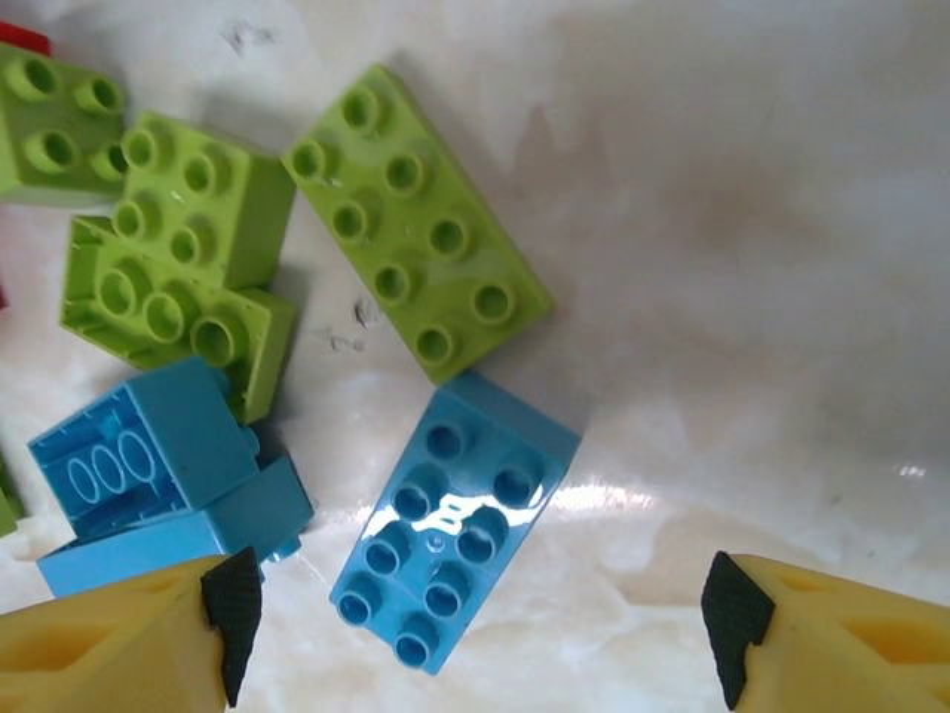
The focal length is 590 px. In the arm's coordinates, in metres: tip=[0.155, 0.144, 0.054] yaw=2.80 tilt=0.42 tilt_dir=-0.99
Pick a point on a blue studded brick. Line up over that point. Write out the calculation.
Blue studded brick: at (453, 520)
Where the gripper would land: (523, 509)
Gap right in the picture ≈ -0.016 m
Gap up in the picture ≈ -0.006 m
Picture right, in the arm's axes = (cos(yaw), sin(yaw)) = (cos(2.80), sin(2.80)) = (-0.942, 0.335)
Picture up, in the arm's axes = (-sin(yaw), cos(yaw)) = (-0.335, -0.942)
Move = gap right × picture right + gap up × picture up = -0.016 × (-0.942, 0.335) + (-0.006) × (-0.335, -0.942) = (0.017, 0.000) m
Target = tip + move = (0.155, 0.144) + (0.017, 0.000) = (0.172, 0.144) m
Distance to move = √(0.017² + 0.000²) = 0.017 m
Lined up already (within 0.02 m)? 0.017 < 0.02, so yes
